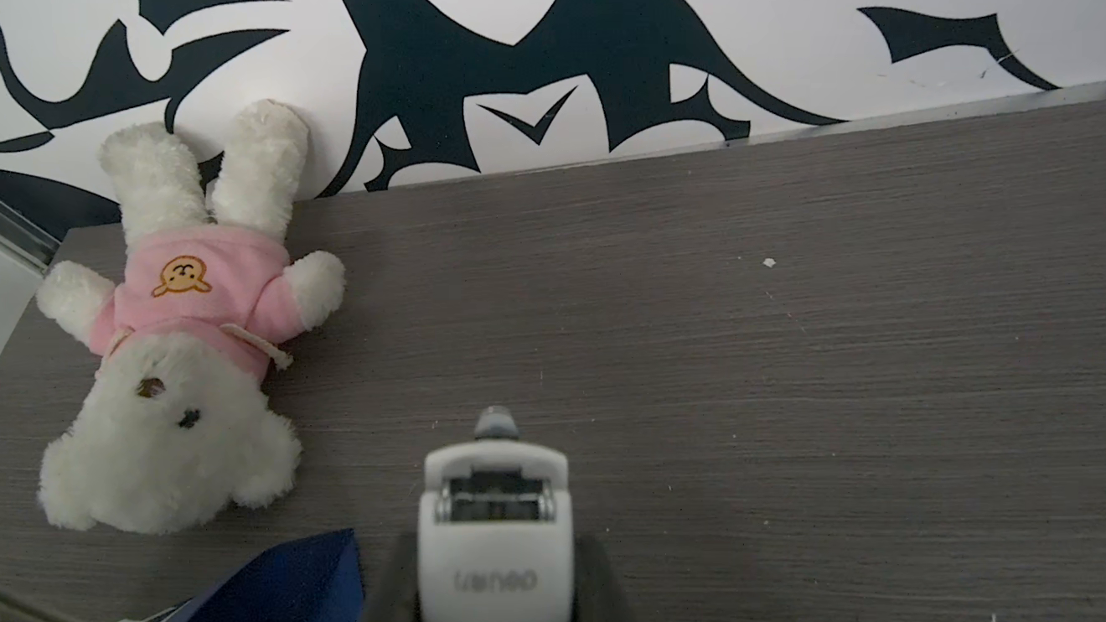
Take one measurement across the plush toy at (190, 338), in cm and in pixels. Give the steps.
Actual size ≈ 28.9 cm
Edge pixels: (188, 149), (193, 524)
Size in the image = √((193 - 188)² + (524 - 149)²) = 375 px
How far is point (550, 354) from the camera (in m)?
0.411
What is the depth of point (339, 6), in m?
0.415
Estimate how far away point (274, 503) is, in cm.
40.2
